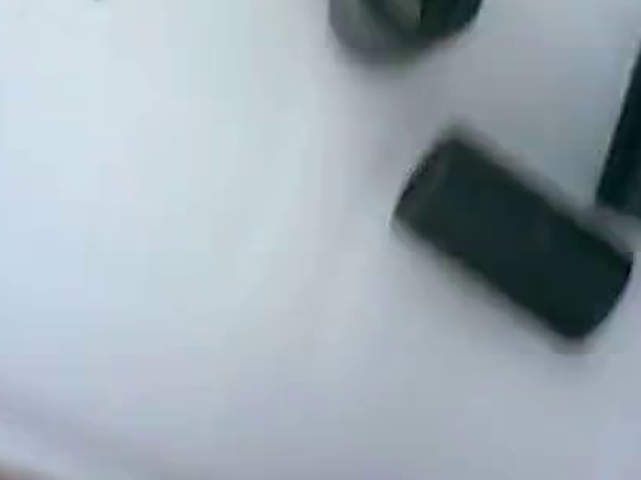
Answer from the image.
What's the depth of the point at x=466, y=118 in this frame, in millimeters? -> 264mm
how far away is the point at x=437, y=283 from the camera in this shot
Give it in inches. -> 10.4in
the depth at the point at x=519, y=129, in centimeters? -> 26.4cm
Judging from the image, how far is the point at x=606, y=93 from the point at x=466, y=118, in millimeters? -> 52mm
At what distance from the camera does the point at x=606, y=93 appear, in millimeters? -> 266mm
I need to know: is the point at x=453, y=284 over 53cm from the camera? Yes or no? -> No
